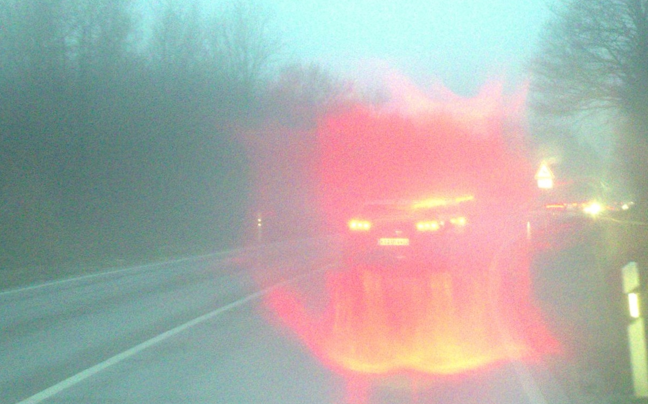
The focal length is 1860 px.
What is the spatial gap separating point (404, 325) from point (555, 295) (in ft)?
50.1

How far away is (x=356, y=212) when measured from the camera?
29942mm

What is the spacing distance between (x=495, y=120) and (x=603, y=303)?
63980 millimetres

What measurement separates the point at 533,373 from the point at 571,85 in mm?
61972

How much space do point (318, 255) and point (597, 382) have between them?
536 inches

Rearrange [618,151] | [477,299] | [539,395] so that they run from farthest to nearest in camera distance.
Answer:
[618,151]
[477,299]
[539,395]

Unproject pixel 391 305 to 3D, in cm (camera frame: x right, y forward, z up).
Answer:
(108, 2973, -164)

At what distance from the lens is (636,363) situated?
1448 cm

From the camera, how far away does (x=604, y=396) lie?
14.6 m

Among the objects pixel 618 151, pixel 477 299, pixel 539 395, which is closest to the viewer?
pixel 539 395

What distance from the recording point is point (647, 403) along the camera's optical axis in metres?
14.4

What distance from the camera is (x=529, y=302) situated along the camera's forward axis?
14543mm

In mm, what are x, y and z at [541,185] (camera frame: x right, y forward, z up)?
(9124, 77963, 705)

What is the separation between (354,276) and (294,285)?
102cm

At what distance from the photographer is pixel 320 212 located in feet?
98.3

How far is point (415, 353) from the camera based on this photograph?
29.7 metres

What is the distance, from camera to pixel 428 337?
97.4ft

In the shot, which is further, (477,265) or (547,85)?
(547,85)

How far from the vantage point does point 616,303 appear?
14.5 m

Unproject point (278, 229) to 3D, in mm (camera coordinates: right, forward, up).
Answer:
(-1580, 65139, -935)

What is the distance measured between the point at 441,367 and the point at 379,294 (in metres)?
1.54

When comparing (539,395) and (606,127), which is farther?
(606,127)

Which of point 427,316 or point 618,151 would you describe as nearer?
point 427,316
